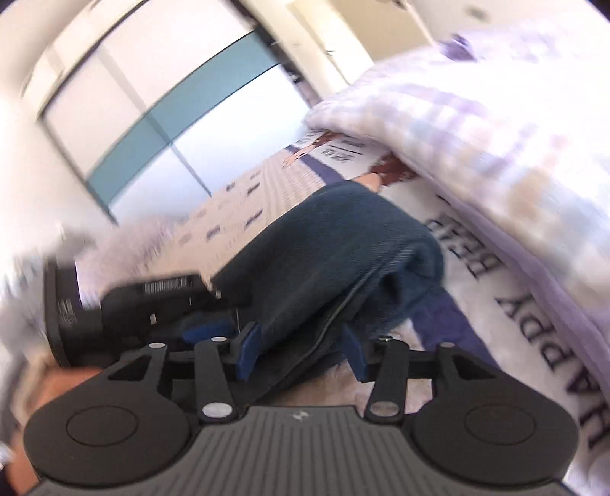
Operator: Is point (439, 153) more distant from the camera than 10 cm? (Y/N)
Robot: Y
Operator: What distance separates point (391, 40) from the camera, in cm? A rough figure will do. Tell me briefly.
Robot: In this image, the depth of point (391, 40) is roughly 161 cm.
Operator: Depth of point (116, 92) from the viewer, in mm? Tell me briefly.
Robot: From where the picture was taken, point (116, 92) is about 1374 mm away.
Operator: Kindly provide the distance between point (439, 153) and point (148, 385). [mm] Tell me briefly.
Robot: A straight line from point (439, 153) to point (148, 385) would be 207 mm long.
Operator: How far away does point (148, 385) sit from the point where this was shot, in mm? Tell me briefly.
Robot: In camera coordinates, point (148, 385) has a depth of 61 mm.
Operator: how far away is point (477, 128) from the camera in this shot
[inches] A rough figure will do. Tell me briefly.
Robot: From the viewpoint of this photo, point (477, 128) is 6 in away.
